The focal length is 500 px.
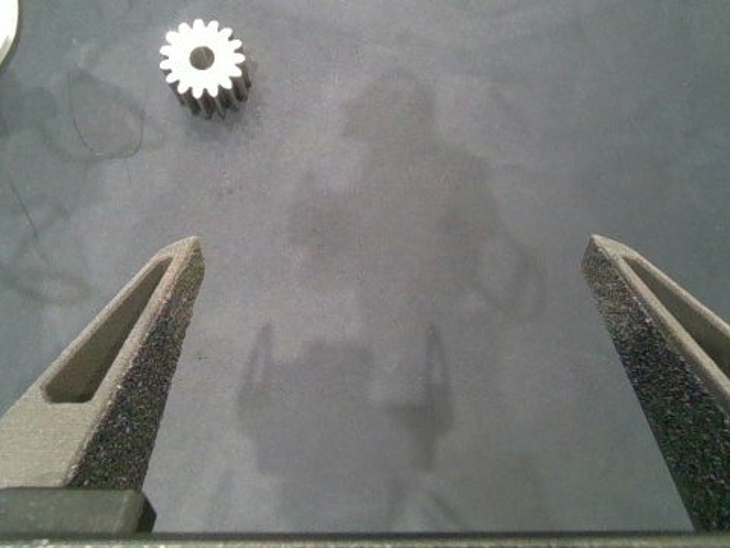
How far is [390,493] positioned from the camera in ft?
0.976

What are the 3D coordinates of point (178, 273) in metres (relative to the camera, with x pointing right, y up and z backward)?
(-0.041, 0.000, -0.108)

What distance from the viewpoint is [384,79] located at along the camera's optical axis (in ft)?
1.080

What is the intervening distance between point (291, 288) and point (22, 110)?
207mm

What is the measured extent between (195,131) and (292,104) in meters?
0.065

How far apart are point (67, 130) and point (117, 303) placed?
0.892ft

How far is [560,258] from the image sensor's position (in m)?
0.324

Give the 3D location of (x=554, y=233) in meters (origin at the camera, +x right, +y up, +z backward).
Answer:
(0.123, 0.026, -0.326)

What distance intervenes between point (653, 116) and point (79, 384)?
38.0 cm

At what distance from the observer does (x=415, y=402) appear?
30.5cm

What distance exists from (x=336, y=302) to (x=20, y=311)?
0.634ft

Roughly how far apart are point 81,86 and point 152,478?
0.823 feet

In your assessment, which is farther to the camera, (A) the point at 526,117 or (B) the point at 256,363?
(A) the point at 526,117

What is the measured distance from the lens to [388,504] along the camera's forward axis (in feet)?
0.974

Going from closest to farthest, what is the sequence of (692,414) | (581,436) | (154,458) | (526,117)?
(692,414) < (154,458) < (581,436) < (526,117)

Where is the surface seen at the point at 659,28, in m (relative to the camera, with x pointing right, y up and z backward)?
(0.206, 0.172, -0.352)

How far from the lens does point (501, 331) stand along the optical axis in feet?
1.035

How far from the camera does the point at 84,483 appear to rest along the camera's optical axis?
6.8cm

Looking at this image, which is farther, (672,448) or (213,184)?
(213,184)

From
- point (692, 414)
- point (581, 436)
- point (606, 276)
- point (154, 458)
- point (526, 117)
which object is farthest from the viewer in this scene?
point (526, 117)

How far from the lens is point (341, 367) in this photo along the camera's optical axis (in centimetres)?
30.4

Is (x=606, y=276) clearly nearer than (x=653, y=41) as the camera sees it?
Yes

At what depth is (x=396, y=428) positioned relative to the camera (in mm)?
303
